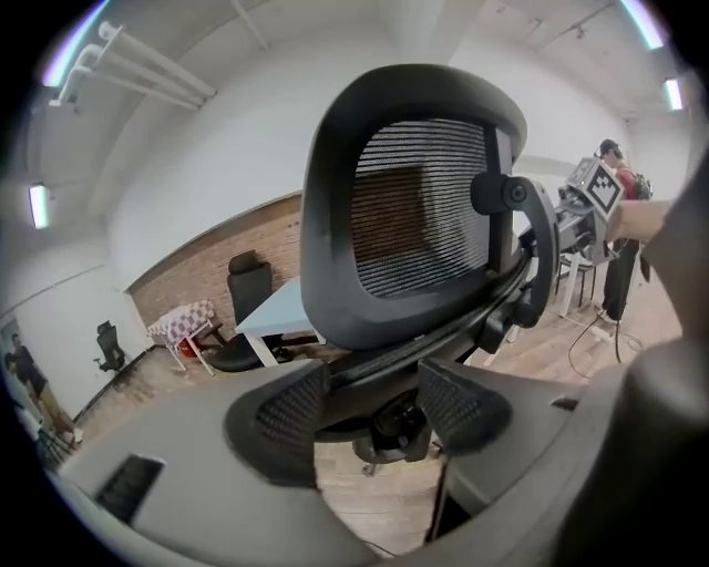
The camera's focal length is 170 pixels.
The camera is separated from the point at (x=215, y=268) by 137 cm.
The estimated depth of the point at (x=213, y=347) from the camera is 161 cm.
Measured from the camera, the point at (x=234, y=265) is 123 cm away.
From the viewpoint of this photo, the point at (x=256, y=350) is 76 cm away.
The estimated depth of the point at (x=247, y=212) from the camera is 112 cm.
From where the picture was taken, the point at (x=258, y=225) is about 124 cm away.
The distance from the point at (x=215, y=268) to the point at (x=213, y=347) is 108 cm.
The camera sees the point at (x=219, y=241) at a depth of 128 cm.
